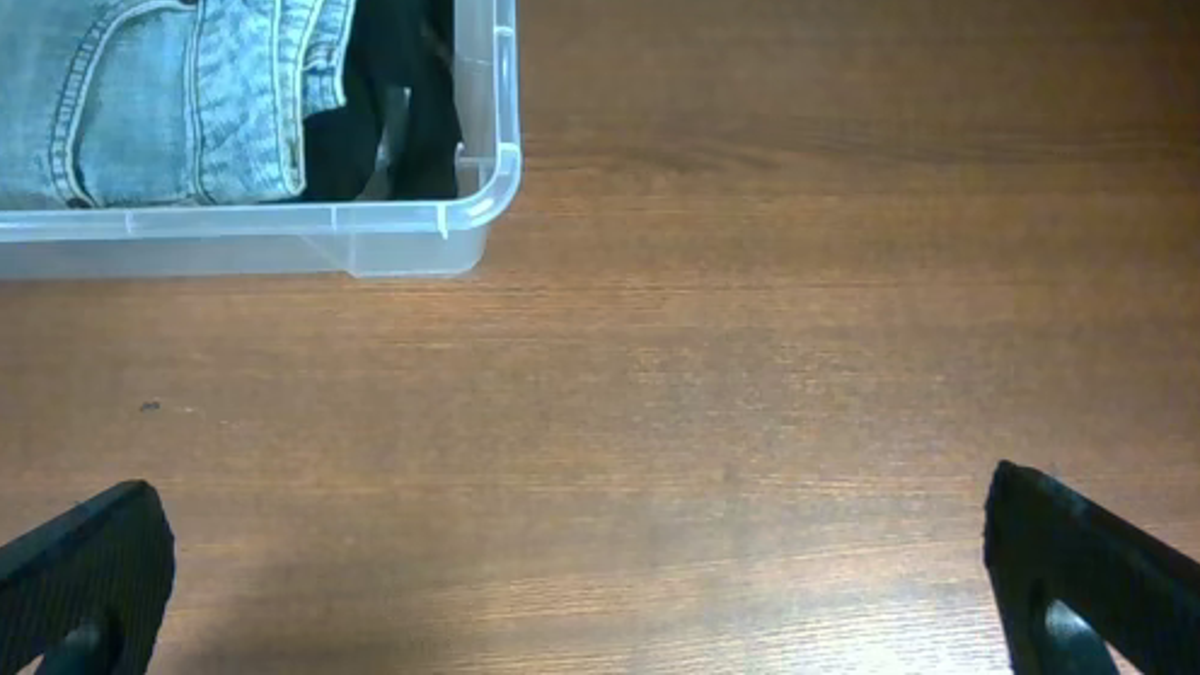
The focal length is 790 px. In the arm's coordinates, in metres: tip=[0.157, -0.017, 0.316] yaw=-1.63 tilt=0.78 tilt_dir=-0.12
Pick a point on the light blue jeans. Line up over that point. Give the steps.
Light blue jeans: at (127, 25)
Going straight down, the gripper lands at: (506, 524)
Gap right in the image ≈ -0.180 m
Gap up in the image ≈ 0.212 m
Image right, in the arm's axes = (cos(yaw), sin(yaw)) = (cos(-1.63), sin(-1.63)) = (-0.059, -0.998)
Image up, in the arm's axes = (-sin(yaw), cos(yaw)) = (0.998, -0.059)
Move = gap right × image right + gap up × image up = -0.180 × (-0.059, -0.998) + 0.212 × (0.998, -0.059) = (0.222, 0.167) m
Goal = tip + move = (0.157, -0.017) + (0.222, 0.167) = (0.379, 0.150) m
Distance to move = √(0.222² + 0.167²) = 0.278 m
Lined up before the move (within 0.02 m)? 0.278 ≥ 0.02, so no
